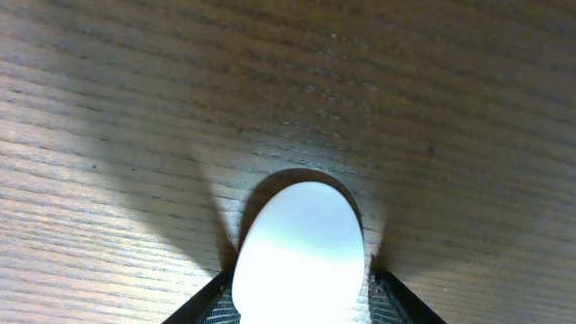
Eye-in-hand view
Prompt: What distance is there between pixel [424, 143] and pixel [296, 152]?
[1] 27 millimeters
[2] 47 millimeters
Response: 1

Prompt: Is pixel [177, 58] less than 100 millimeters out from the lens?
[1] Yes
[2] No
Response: 1

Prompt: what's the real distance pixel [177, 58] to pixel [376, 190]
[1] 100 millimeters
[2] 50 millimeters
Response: 2

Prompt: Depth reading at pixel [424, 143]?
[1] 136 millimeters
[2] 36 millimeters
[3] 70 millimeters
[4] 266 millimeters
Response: 3

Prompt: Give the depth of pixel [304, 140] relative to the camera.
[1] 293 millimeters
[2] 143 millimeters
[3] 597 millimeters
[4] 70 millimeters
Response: 4

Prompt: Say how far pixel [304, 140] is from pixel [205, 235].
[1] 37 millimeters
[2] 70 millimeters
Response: 1

